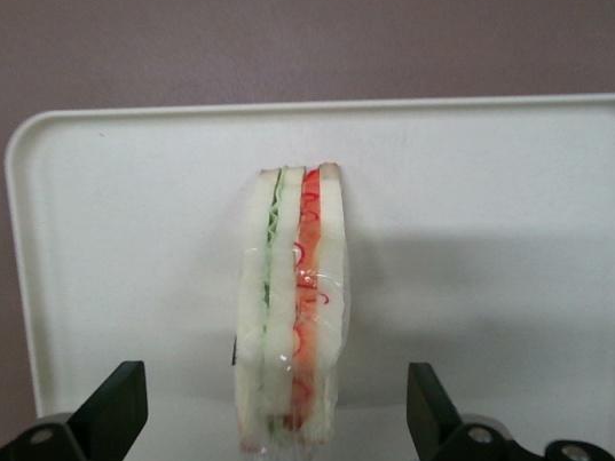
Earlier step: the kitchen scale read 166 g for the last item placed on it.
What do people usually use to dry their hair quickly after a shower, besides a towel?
A hair dryer
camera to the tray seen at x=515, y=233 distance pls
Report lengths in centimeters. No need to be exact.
26
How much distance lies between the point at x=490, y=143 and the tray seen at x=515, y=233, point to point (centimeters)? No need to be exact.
6
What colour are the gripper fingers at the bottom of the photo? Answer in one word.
Black
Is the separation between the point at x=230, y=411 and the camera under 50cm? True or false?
True.
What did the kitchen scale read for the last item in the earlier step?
166 g
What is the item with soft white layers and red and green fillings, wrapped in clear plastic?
A packaged sandwich
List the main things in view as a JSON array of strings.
["sandwich", "tray", "gripper fingers"]
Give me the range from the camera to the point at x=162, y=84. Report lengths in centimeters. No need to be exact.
26
